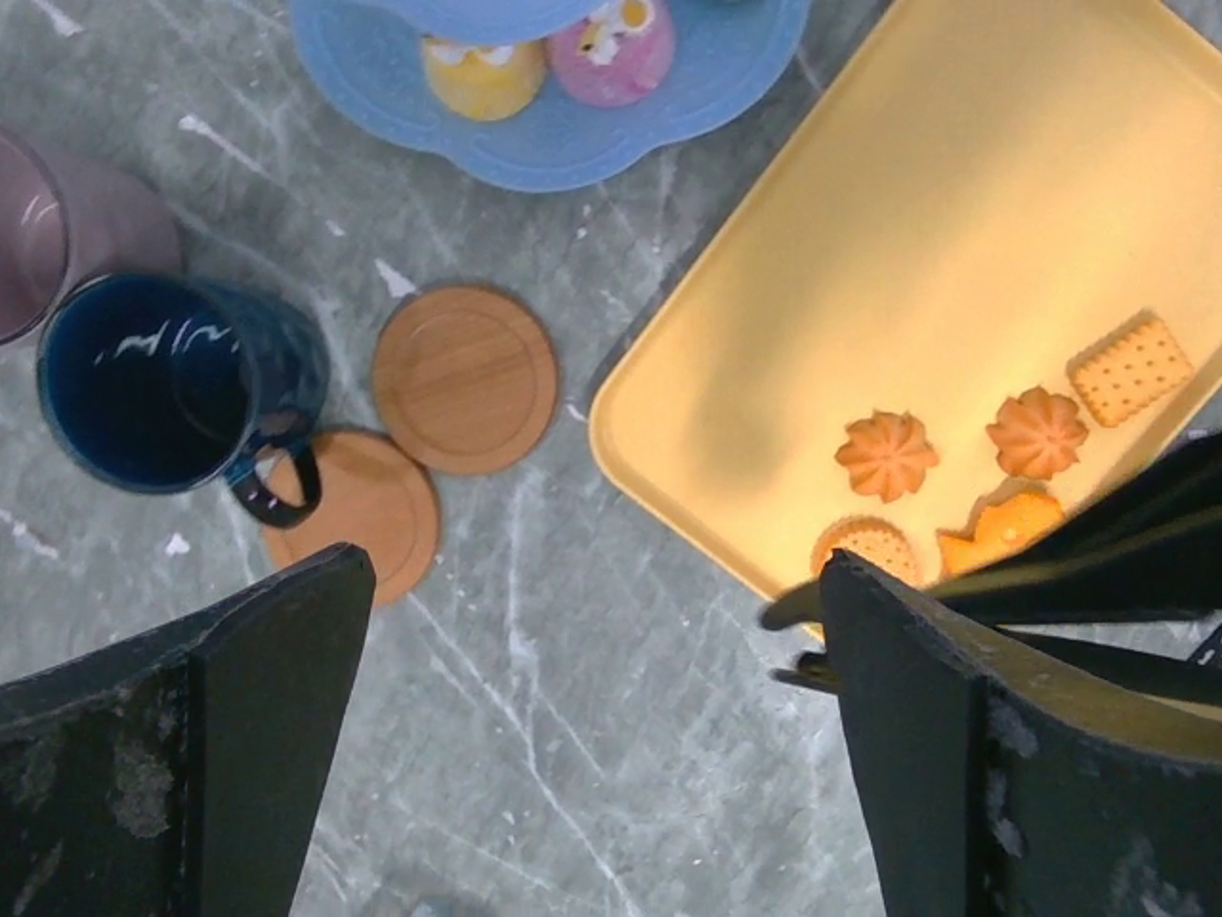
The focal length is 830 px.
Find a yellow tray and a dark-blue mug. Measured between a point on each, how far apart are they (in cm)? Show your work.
Yellow tray: at (1045, 176), depth ≈ 37.0 cm
Dark-blue mug: at (178, 358), depth ≈ 39.6 cm
Difference in the image plane ≈ 41.3 cm
Depth difference = 39.6 − 37.0 = 2.6 cm
Total distance = √(difference in the image plane² + depth difference²) = √(41.3² + 2.6²) = 41.4 cm
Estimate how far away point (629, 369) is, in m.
0.390
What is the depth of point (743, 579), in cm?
39.4
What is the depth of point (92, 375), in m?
0.343
